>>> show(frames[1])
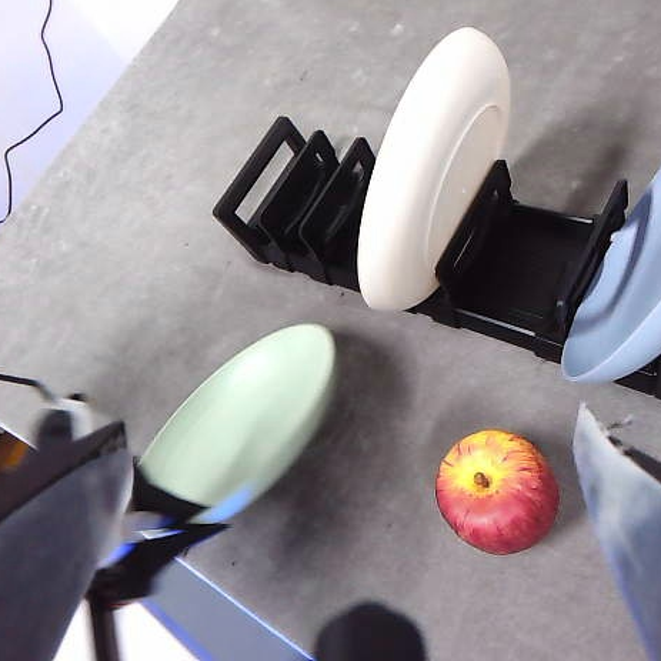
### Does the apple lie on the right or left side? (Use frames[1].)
Right.

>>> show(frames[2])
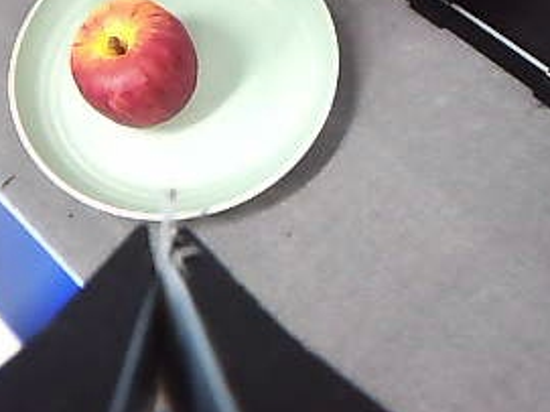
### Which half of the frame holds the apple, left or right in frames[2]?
Left.

